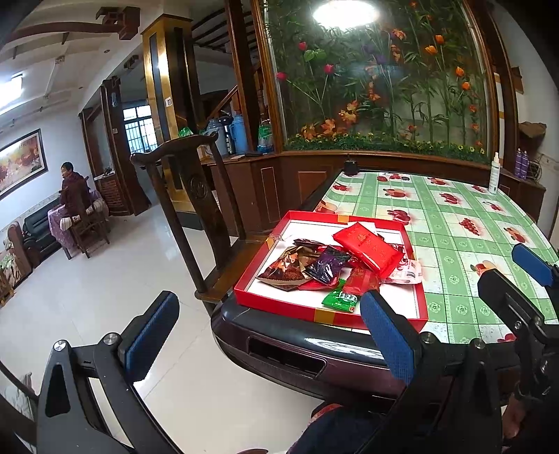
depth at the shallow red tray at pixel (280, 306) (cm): 26.0
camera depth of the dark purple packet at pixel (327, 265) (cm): 28.4
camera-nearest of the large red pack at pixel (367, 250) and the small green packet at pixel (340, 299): small green packet
